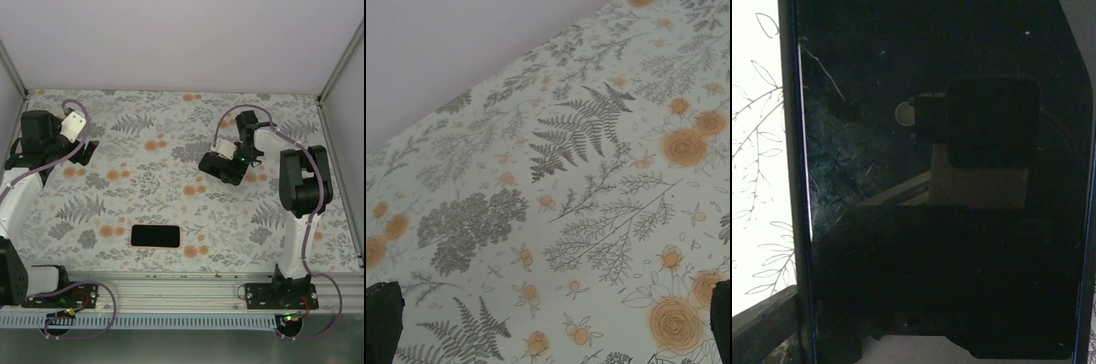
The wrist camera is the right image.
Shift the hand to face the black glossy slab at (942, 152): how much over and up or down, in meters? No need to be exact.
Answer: 0.01 metres to the left / 0.04 metres up
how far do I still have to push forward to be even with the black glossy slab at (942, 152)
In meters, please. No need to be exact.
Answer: 0.01 metres
